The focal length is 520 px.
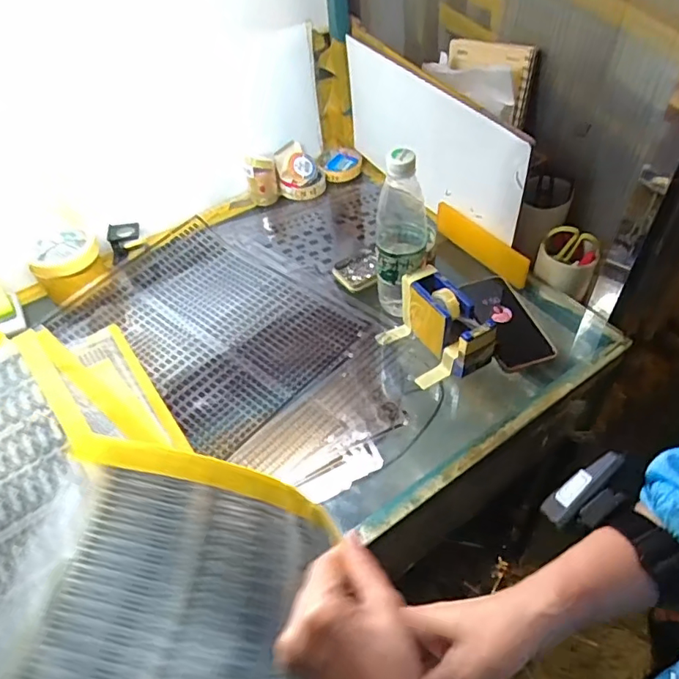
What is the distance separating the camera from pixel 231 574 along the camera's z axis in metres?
0.46

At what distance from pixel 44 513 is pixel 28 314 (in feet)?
1.33

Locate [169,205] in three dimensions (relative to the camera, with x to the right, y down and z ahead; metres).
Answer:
(-0.390, -0.308, 1.268)

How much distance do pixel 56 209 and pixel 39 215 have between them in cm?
4.0

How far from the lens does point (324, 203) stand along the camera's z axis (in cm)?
95.7

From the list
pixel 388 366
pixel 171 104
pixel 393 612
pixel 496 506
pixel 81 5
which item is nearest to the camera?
pixel 393 612

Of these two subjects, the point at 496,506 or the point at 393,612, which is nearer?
the point at 393,612

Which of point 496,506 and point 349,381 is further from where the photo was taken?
point 496,506

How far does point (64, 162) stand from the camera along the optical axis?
3.811 ft

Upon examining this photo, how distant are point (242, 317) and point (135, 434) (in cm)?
22.8

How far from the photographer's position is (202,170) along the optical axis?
119.8 centimetres

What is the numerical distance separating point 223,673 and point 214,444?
0.25 metres

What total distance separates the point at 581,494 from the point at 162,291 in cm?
66.4

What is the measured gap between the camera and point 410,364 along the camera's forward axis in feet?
2.26

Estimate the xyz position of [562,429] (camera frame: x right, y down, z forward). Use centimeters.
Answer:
(30.6, 12.3, 68.9)

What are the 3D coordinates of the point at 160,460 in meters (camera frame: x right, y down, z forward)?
(-0.168, 0.115, 0.501)

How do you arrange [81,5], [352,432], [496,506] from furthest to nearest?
[496,506]
[81,5]
[352,432]

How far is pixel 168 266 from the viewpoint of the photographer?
2.819 feet

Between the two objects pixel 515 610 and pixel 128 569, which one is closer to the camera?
pixel 515 610

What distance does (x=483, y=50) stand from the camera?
0.83m

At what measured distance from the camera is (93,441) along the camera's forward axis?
0.52 metres

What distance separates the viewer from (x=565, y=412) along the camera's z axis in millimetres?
657

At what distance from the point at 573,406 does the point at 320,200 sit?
565 mm
